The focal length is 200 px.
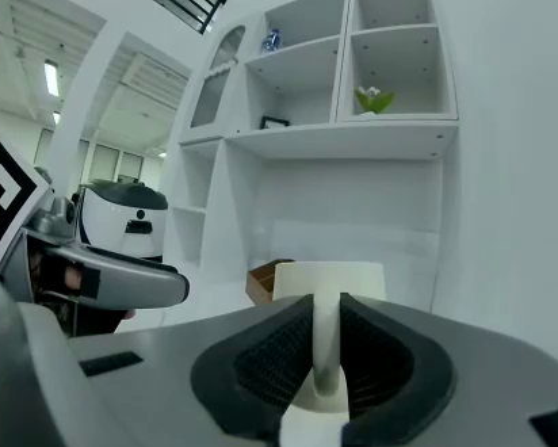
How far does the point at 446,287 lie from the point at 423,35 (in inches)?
26.42

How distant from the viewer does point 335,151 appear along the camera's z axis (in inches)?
24.32

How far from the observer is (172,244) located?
2.823ft

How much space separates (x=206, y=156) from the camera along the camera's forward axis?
2.923 ft

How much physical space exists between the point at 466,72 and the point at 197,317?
33.88 inches

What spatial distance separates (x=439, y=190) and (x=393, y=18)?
725 millimetres

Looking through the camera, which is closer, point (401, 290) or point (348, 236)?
point (401, 290)

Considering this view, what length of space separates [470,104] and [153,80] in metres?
3.210

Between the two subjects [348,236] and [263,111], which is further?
[263,111]

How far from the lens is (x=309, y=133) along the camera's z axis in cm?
51.2

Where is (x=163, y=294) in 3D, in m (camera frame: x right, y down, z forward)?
(-0.083, 0.051, 0.142)

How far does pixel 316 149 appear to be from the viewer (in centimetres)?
63.5

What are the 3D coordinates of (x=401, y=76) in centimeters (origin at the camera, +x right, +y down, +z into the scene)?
(40.8, -51.1, 51.1)

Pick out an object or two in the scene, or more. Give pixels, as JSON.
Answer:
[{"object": "cup", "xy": [329, 286]}]

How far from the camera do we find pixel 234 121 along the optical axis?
0.689 m

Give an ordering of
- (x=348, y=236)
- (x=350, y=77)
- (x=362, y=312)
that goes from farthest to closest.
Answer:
(x=348, y=236) → (x=350, y=77) → (x=362, y=312)

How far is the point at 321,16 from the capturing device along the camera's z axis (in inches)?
23.19

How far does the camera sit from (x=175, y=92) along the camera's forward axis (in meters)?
2.441
